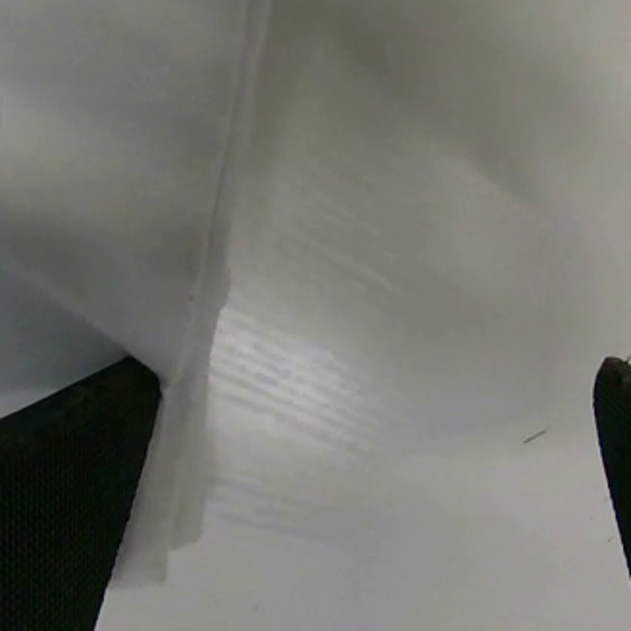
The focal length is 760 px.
**Question:** How far to go forward till I'm level with the white garment @ 20,6, in centimeters?
**Answer:** 2.4

**Question:** Is the white garment @ 20,6 to your left, gripper-wise? Write 1 for yes and 0 for no.
**Answer:** 1

